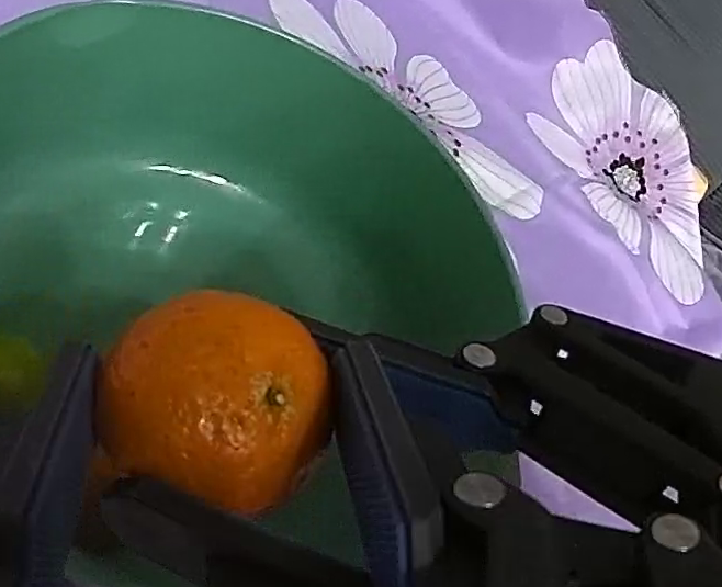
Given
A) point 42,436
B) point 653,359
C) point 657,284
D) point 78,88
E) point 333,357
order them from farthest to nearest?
1. point 657,284
2. point 78,88
3. point 653,359
4. point 333,357
5. point 42,436

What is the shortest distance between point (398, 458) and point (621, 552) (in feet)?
0.11

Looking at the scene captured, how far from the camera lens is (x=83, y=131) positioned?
0.23 m

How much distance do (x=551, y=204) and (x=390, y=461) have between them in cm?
42.2

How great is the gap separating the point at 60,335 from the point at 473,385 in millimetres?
145

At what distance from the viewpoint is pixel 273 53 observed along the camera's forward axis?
242 millimetres

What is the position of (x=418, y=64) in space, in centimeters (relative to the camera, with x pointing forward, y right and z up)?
(49.3, 4.8, 17.3)

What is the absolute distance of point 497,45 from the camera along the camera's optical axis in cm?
59.0

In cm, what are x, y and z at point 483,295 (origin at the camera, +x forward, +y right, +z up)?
(24.1, 4.4, -0.1)

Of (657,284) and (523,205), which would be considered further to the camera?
(657,284)

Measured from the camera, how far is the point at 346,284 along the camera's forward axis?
0.28 m

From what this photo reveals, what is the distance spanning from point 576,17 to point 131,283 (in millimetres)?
500

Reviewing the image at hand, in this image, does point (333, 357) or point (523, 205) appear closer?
point (333, 357)

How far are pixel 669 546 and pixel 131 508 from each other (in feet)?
0.25

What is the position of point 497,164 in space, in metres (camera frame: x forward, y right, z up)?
(0.465, 0.099, 0.088)

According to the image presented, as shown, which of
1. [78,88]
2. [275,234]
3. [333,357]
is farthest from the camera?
[275,234]

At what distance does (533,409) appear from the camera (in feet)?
0.43

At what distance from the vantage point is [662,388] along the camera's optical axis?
13.7cm

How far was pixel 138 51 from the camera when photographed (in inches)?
8.66

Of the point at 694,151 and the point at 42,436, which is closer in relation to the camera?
the point at 42,436

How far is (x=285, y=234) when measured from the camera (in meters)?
0.28

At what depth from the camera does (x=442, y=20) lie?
22.48 inches

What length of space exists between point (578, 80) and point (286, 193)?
1.416 feet
